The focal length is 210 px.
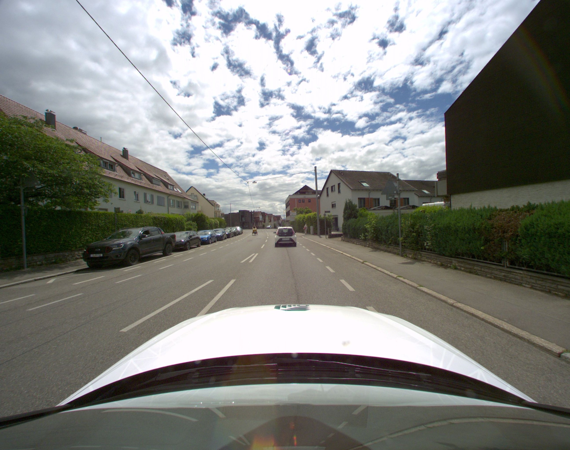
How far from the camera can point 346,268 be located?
293 inches

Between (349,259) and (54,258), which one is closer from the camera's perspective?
(349,259)

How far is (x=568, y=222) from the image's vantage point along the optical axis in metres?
3.82

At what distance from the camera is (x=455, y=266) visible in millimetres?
6355

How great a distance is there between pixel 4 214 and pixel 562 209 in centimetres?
1723

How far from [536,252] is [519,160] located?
659 cm

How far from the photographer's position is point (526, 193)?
838 cm

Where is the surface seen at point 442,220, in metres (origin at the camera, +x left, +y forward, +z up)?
(-4.99, 6.93, 0.09)

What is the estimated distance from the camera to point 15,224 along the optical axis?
348 inches

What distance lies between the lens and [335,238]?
22.7m

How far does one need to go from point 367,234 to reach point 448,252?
583 centimetres

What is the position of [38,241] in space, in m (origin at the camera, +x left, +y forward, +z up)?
(11.32, 9.62, -0.78)

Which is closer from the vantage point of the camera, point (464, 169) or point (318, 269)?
point (318, 269)

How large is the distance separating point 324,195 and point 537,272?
37502 mm

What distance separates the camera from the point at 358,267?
747 centimetres

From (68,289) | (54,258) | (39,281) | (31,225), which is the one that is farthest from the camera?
(54,258)

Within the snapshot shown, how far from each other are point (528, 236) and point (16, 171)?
1618cm

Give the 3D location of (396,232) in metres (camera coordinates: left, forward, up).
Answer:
(-4.91, 9.75, -0.41)

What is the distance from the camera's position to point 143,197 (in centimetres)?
3108

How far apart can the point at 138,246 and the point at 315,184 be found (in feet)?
72.4

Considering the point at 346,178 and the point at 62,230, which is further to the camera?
the point at 346,178

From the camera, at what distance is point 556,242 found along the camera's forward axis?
13.1 ft

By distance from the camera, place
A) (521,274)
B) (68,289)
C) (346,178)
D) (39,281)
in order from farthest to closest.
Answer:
(346,178)
(39,281)
(68,289)
(521,274)
